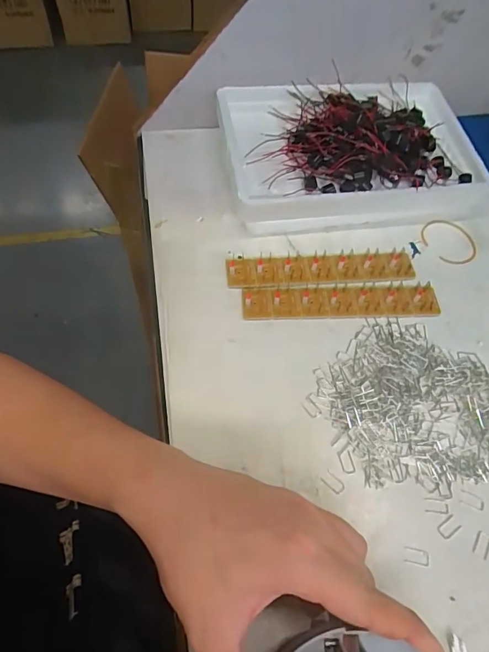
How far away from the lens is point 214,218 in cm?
41.3

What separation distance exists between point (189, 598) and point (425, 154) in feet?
1.390

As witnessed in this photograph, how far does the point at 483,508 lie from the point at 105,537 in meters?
0.333

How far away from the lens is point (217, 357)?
0.338 metres

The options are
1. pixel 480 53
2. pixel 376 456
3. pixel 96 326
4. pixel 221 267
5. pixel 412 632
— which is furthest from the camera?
pixel 96 326

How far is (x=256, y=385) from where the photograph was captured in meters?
0.330

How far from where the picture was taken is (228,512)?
0.732ft

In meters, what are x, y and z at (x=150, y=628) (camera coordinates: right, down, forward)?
(-0.083, 0.268, 0.385)

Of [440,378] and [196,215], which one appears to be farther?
[196,215]

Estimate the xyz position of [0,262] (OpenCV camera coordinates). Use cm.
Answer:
(-72.9, -18.9, 129.9)

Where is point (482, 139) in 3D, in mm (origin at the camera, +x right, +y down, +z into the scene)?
(279, -219, 508)

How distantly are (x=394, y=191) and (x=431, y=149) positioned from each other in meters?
0.085

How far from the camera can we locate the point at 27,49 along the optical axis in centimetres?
164.6

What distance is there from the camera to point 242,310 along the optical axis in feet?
1.173

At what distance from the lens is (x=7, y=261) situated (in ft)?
4.261

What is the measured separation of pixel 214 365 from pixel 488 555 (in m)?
0.220

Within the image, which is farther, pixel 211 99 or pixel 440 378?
pixel 211 99

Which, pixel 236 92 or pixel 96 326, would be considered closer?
pixel 236 92

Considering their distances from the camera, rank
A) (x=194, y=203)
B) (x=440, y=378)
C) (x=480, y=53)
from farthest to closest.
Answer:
(x=480, y=53), (x=194, y=203), (x=440, y=378)

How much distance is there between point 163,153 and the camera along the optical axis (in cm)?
45.3

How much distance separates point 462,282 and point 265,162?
0.695 feet

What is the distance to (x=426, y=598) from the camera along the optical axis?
26.2cm
